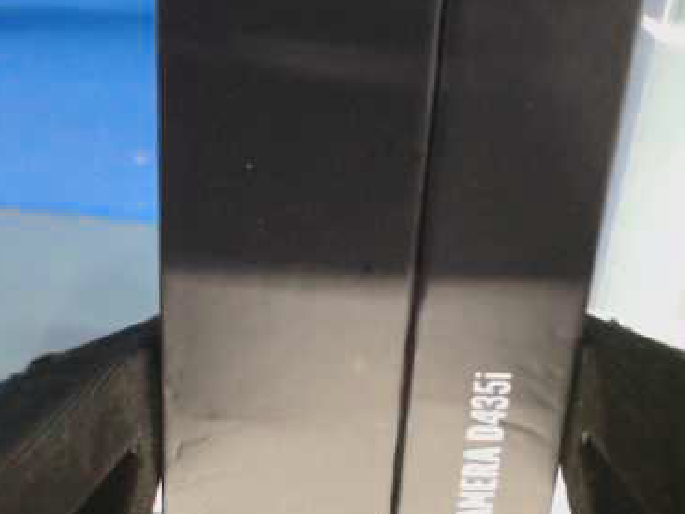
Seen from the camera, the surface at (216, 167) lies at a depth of 14cm.
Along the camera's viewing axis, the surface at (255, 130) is 13cm out.
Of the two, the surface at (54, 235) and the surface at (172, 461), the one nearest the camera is the surface at (172, 461).
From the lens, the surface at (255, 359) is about 15cm away.
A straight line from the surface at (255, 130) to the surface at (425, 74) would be 2cm long.
